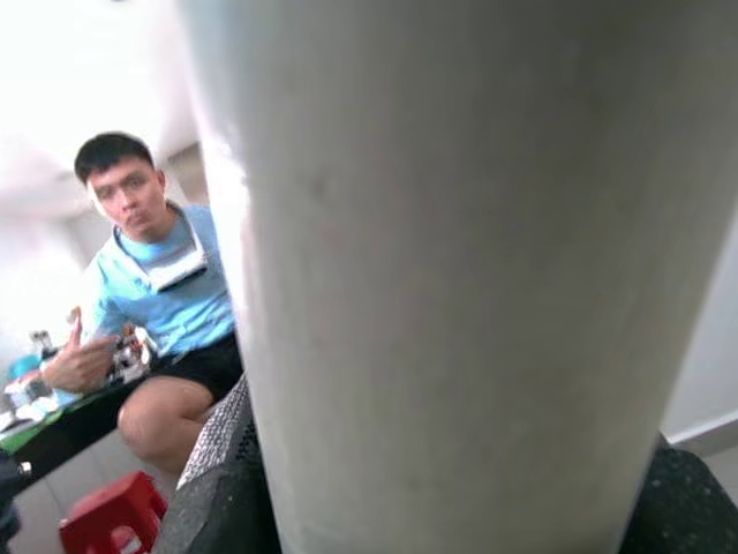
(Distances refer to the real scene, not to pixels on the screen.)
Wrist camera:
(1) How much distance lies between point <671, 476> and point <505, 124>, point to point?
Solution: 5.6 cm
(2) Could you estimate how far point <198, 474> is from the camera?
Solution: 6.3 cm
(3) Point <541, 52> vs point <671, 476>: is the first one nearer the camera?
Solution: yes
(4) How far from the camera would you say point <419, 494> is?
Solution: 5.8 cm
